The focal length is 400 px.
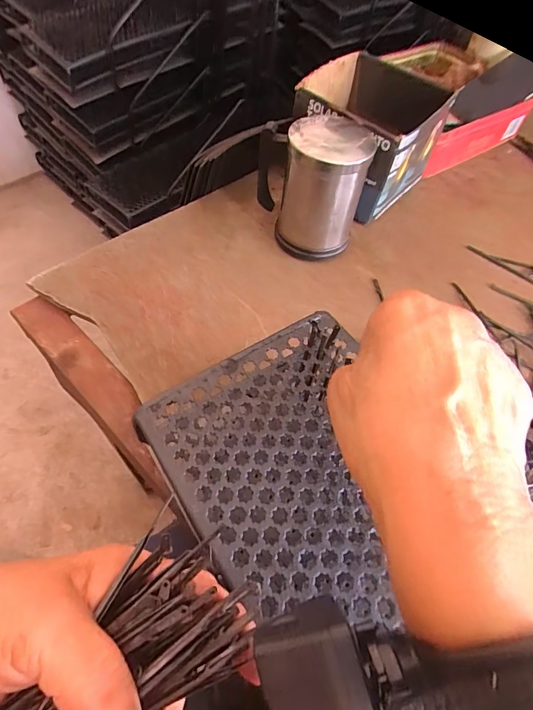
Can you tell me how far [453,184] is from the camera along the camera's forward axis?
530 mm

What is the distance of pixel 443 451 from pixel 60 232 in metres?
1.344

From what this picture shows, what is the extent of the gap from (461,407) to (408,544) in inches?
1.76

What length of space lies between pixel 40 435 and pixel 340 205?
2.829 feet

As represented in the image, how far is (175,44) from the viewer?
0.801m

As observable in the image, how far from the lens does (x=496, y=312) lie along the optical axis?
0.403m

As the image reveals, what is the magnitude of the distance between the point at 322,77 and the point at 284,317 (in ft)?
0.911

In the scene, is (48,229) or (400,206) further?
(48,229)

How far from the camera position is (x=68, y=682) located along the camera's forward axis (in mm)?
137

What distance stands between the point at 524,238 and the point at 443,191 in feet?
0.372

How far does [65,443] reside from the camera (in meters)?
0.932

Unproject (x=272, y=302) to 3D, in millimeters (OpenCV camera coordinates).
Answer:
(8, -66, 506)

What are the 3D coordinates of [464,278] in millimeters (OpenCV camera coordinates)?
(207, -80, 422)

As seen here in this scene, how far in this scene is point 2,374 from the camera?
98.4 cm

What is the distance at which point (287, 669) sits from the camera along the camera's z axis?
112 mm

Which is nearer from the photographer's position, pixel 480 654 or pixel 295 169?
pixel 480 654

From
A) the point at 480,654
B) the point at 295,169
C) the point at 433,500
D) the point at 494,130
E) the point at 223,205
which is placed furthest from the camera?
the point at 494,130

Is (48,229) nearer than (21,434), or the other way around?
(21,434)

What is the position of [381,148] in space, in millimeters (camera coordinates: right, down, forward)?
(111, -201, 390)

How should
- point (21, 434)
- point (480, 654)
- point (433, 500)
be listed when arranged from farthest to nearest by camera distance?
1. point (21, 434)
2. point (433, 500)
3. point (480, 654)

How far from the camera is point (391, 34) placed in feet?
3.159

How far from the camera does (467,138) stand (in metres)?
0.515

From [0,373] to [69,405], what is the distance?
0.665 ft
